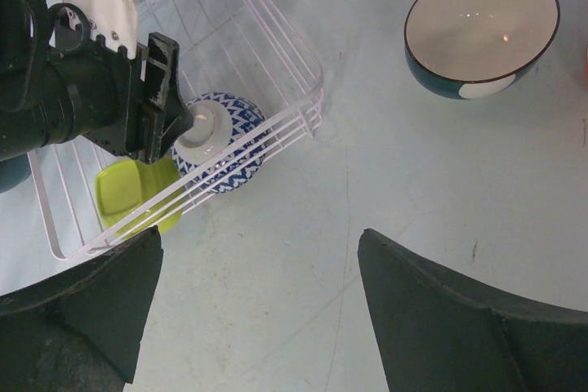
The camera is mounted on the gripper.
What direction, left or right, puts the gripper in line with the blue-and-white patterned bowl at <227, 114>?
The blue-and-white patterned bowl at <227, 114>? left.

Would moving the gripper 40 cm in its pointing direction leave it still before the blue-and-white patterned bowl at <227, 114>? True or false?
False.

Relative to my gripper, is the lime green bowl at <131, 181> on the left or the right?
I'd say left.

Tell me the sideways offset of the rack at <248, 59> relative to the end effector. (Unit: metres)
Around 0.015 m to the left.

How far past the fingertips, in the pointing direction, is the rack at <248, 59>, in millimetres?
Roughly 334 mm.

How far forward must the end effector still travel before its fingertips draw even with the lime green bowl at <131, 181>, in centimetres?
It's 16.9 cm.

